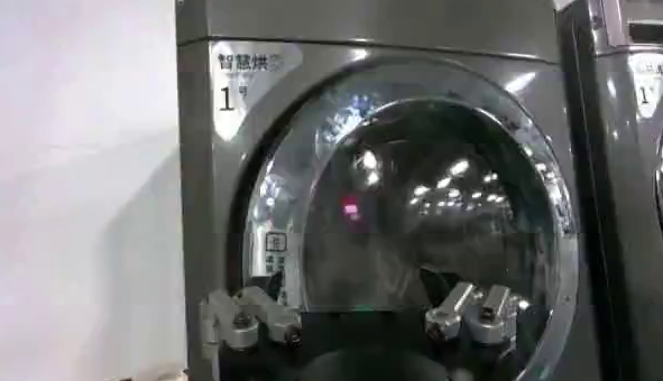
The spot at pixel 63,108 has a depth from the camera of 1.120 meters.
The direct distance between the spot at pixel 318,244 and the spot at pixel 335,221 works out to 0.044 meters.
Measured from the camera, the spot at pixel 74,172 is 1.105 meters away.
Measured from the camera, the spot at pixel 318,244 is 0.537 meters away.
